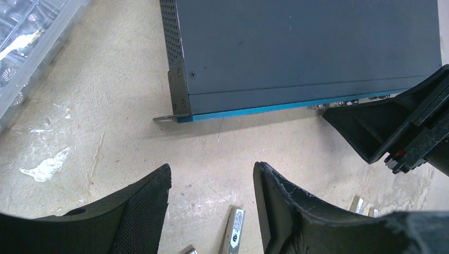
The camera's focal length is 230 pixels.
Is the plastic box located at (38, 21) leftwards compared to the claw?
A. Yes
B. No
A
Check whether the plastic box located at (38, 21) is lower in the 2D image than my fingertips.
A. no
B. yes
A
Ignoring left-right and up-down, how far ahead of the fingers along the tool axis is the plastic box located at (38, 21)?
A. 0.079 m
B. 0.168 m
A
